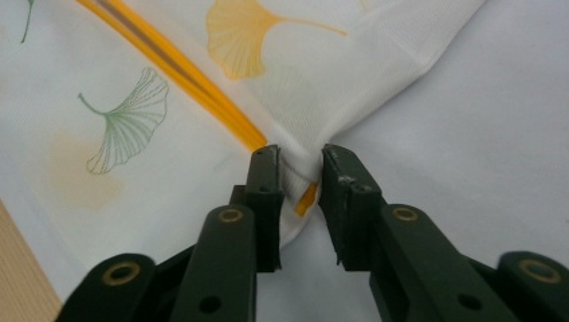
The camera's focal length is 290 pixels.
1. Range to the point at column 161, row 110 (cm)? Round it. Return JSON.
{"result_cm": 14}
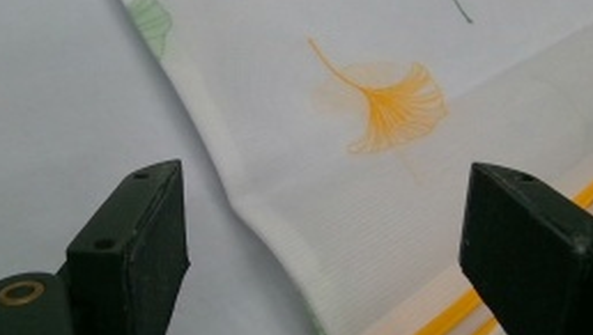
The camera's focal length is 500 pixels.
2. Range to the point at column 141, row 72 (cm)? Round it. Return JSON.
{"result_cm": 18}
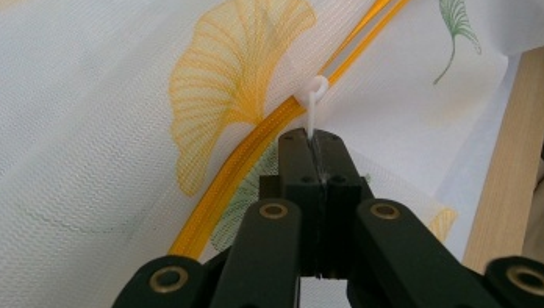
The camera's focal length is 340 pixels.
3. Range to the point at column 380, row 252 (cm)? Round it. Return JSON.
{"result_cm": 6}
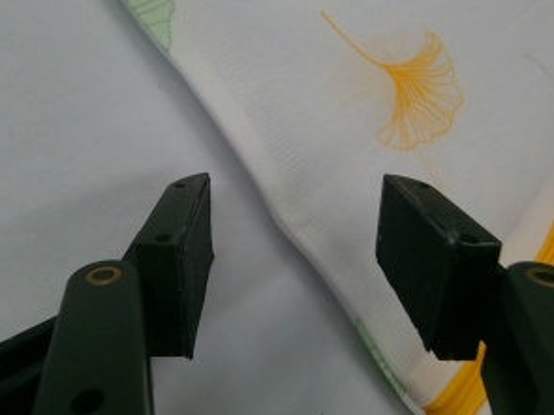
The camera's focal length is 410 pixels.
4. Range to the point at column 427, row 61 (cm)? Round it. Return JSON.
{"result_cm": 16}
